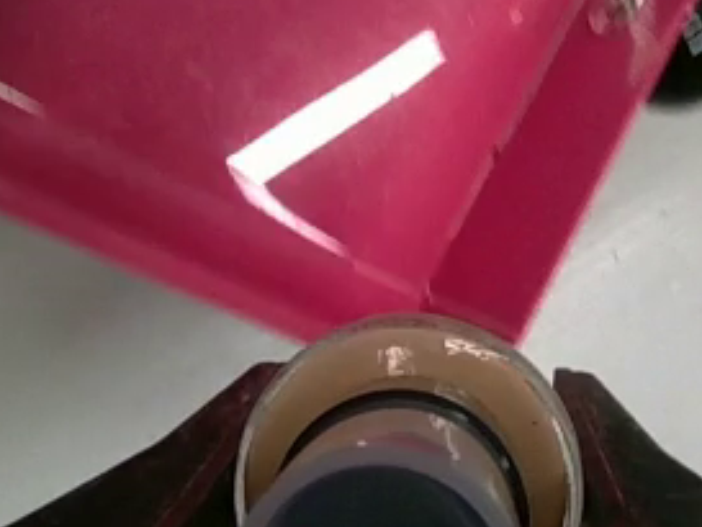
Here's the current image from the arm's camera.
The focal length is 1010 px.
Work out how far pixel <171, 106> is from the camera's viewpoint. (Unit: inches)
7.5 inches or so.
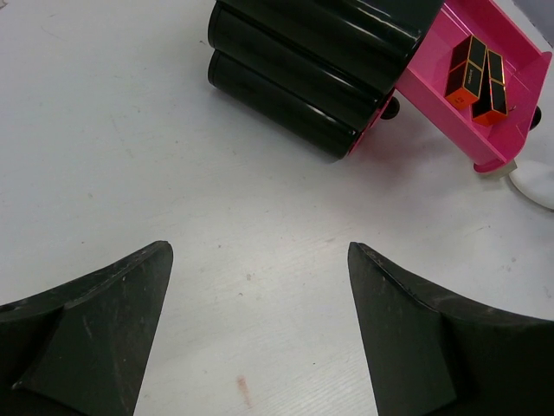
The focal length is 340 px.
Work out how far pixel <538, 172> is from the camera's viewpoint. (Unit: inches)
17.7 inches or so.
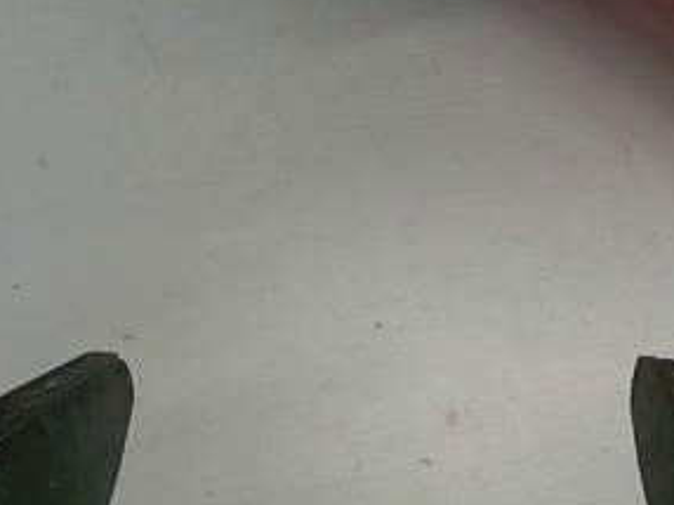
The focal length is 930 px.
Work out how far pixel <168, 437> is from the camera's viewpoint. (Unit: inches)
13.6 inches or so.
